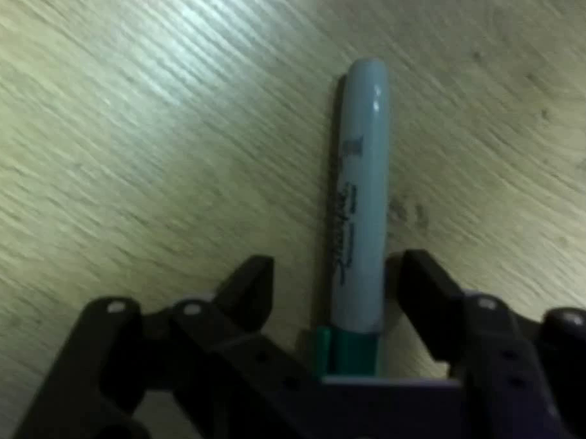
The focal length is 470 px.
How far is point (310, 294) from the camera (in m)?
0.172
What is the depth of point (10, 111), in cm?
15.0
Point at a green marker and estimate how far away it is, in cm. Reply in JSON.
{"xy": [362, 205], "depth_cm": 15.6}
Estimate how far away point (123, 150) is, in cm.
15.6
